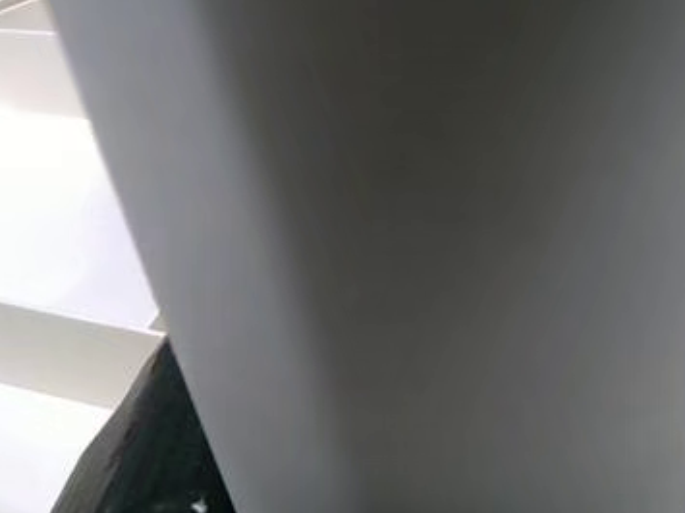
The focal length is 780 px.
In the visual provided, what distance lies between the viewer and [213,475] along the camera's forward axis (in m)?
0.06

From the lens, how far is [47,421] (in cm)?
20.2

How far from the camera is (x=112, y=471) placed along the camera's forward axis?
0.06m

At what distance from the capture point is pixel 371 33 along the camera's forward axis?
0.148 ft

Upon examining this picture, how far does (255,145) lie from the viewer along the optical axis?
0.05m

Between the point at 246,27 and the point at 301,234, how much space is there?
0.01 meters

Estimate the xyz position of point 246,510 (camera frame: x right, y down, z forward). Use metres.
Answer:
(-0.007, 0.020, 0.062)

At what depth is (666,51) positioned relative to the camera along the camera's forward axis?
46 mm

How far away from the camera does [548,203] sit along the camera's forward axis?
0.165 ft

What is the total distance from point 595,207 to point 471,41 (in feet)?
0.05

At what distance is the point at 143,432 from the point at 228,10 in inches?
1.43

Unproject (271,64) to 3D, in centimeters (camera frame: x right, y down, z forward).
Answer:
(-0.4, -1.2, 4.7)

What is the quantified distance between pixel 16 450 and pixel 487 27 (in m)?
0.19

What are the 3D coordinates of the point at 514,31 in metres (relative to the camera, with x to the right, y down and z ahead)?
(0.010, -0.013, 0.045)

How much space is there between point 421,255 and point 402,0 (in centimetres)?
1.7

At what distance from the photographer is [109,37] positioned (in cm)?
5.2

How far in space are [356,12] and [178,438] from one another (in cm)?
3.8

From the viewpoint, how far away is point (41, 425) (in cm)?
20.2
